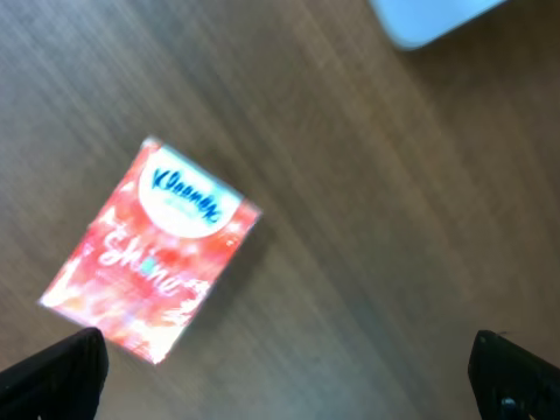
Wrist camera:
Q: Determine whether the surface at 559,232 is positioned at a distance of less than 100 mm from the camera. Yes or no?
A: No
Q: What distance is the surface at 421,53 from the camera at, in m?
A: About 0.19 m.
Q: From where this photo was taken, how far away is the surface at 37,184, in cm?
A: Depth: 16 cm.
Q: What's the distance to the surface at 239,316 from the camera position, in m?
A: Somewhere near 0.19 m.
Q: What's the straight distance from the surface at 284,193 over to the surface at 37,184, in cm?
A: My estimate is 11 cm.
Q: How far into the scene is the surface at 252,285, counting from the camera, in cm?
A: 19 cm or so.
